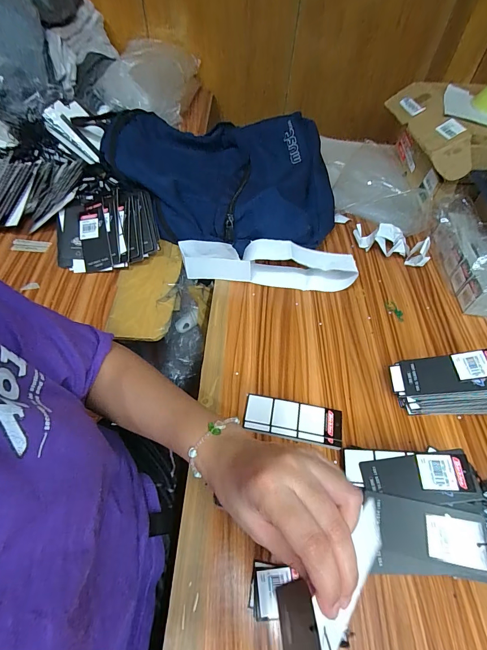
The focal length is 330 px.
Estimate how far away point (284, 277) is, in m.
0.521
